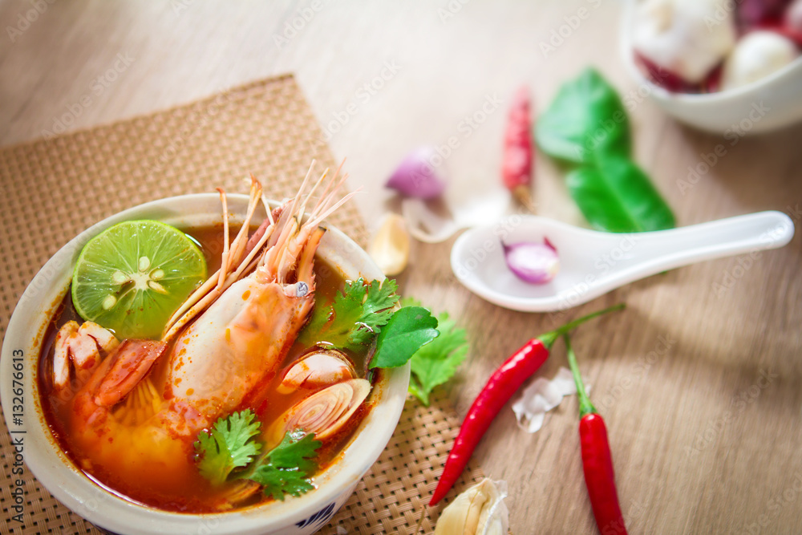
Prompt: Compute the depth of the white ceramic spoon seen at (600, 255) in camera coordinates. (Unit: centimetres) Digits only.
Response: 30.8

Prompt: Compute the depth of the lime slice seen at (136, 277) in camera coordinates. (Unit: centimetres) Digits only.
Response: 23.8

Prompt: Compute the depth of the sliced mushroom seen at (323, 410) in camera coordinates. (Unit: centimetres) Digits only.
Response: 22.9

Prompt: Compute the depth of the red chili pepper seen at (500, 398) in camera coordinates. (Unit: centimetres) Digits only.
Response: 28.4

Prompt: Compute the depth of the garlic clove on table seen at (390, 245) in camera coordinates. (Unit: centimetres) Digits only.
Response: 30.5

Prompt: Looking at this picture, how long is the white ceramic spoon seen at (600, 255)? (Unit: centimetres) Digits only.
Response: 13.5

